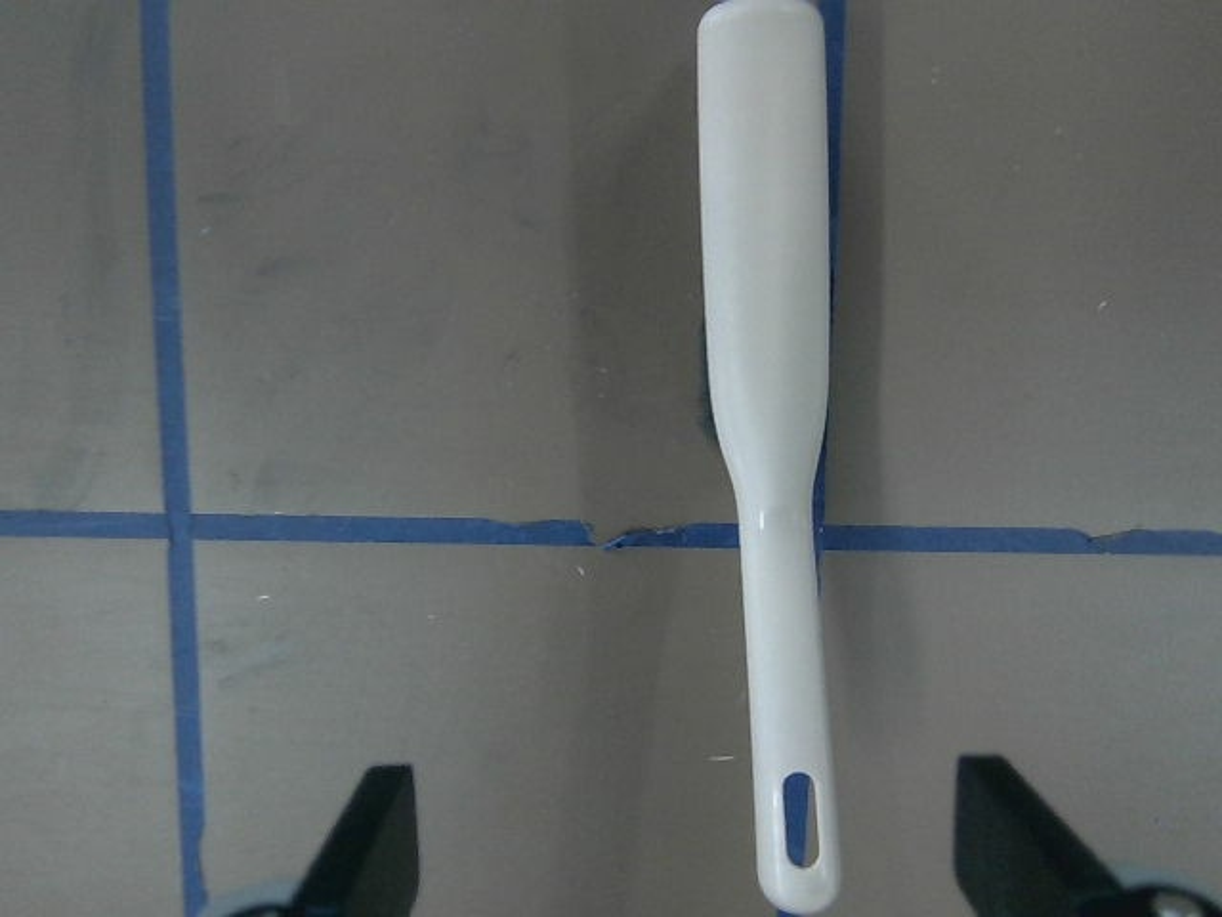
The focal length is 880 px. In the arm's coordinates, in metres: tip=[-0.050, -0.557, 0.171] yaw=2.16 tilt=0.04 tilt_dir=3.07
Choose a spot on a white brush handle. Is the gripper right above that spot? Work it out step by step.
White brush handle: at (760, 46)
Spot straight below the gripper: (637, 583)
Gap right in the image ≈ 0.035 m
Gap up in the image ≈ 0.174 m
Image right, in the arm's axes = (cos(yaw), sin(yaw)) = (cos(2.16), sin(2.16)) = (-0.556, 0.831)
Image up, in the arm's axes = (-sin(yaw), cos(yaw)) = (-0.831, -0.556)
Move = gap right × image right + gap up × image up = 0.035 × (-0.556, 0.831) + 0.174 × (-0.831, -0.556) = (-0.164, -0.068) m
New position = tip + move = (-0.050, -0.557) + (-0.164, -0.068) = (-0.214, -0.625) m
Length of the move = √((-0.164)² + (-0.068)²) = 0.178 m
Lined up (within 0.02 m)? 0.178 ≥ 0.02, so no
